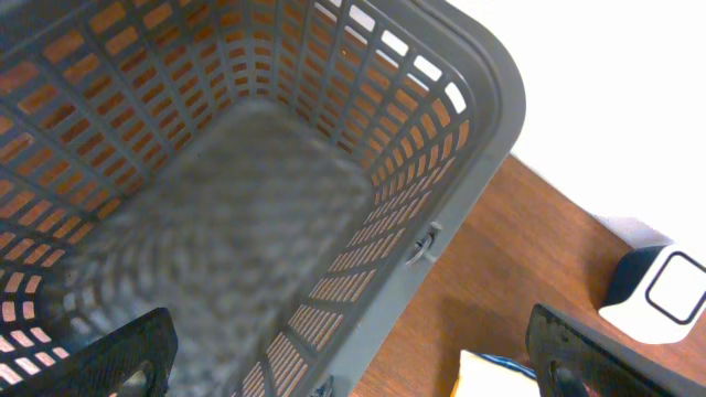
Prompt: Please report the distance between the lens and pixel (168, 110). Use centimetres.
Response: 38 cm.

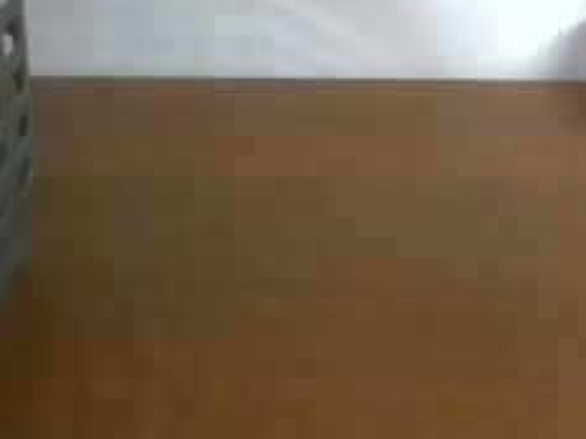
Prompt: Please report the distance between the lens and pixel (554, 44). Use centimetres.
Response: 61 cm.

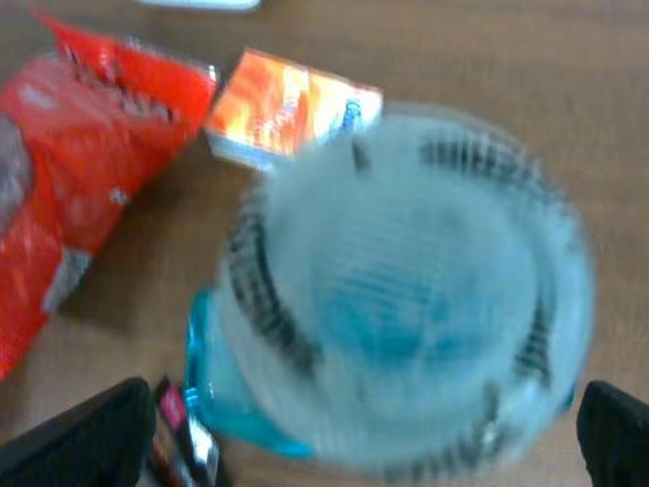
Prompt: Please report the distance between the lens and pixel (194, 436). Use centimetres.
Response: 19 cm.

